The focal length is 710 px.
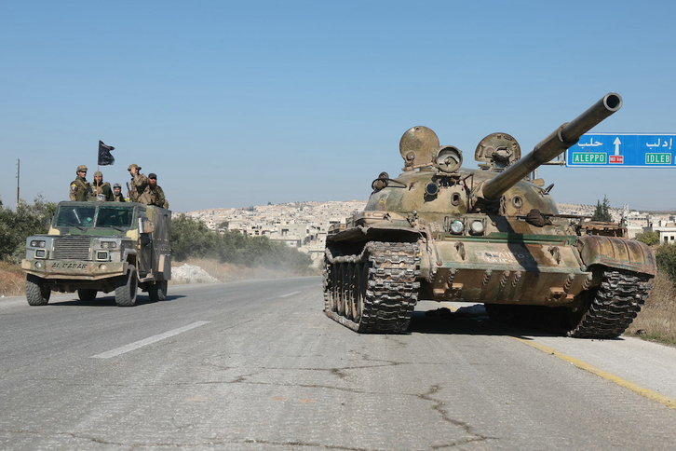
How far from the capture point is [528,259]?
33.0 ft

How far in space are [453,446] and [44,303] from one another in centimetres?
1323

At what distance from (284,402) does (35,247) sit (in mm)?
11347

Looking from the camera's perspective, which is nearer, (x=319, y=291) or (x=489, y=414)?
(x=489, y=414)

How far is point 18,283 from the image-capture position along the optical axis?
22.6 m

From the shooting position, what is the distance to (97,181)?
17.9 metres

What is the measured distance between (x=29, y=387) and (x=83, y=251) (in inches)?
381

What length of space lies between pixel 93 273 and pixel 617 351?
10119mm

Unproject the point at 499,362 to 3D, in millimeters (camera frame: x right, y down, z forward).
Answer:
(1644, 1388, 7266)

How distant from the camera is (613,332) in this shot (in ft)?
33.9

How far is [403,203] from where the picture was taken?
11.9 metres

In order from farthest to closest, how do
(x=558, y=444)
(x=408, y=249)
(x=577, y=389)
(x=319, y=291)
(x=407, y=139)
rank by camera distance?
(x=319, y=291), (x=407, y=139), (x=408, y=249), (x=577, y=389), (x=558, y=444)

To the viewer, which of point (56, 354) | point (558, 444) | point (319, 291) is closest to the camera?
point (558, 444)

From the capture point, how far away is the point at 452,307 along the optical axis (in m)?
17.9

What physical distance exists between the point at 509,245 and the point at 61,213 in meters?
9.95

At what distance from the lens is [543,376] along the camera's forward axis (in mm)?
6375

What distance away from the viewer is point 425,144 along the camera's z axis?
539 inches

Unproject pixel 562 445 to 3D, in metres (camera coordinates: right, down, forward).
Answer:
(1.25, 1.22, 3.96)

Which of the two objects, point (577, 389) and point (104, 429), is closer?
point (104, 429)

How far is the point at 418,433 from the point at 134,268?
39.6 feet

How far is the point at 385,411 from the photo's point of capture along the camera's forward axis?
15.4 ft

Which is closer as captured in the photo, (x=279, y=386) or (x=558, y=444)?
(x=558, y=444)

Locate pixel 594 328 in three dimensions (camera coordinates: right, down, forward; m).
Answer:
(3.67, 1.47, 10.22)
